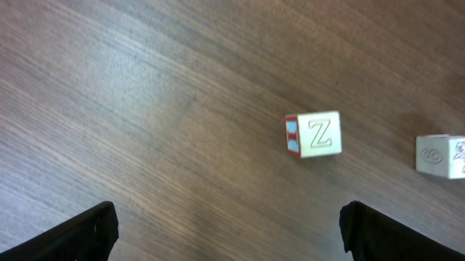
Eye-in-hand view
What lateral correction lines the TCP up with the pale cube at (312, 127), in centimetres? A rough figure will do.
right: 6cm
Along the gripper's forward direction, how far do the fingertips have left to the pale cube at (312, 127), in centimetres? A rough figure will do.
8cm
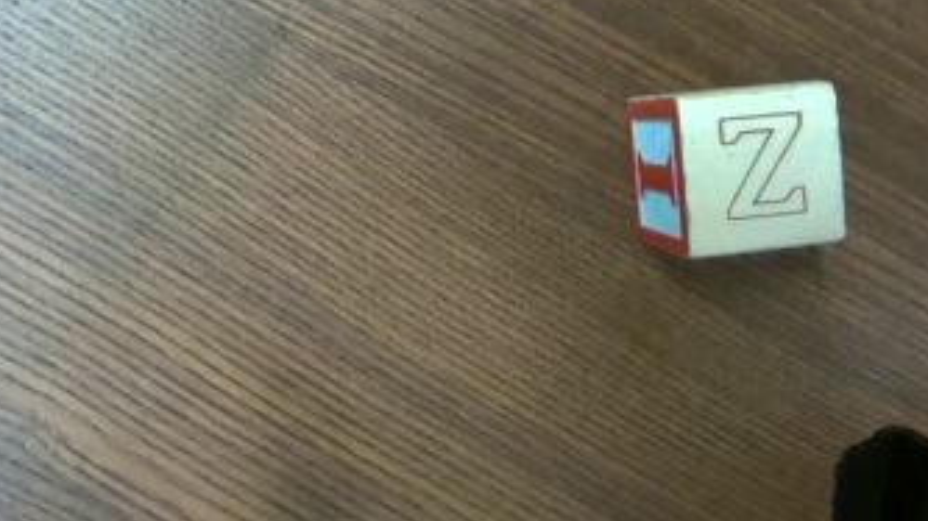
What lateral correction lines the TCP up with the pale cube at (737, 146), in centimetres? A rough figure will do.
right: 6cm
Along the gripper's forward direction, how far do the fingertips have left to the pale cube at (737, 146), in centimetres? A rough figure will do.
8cm
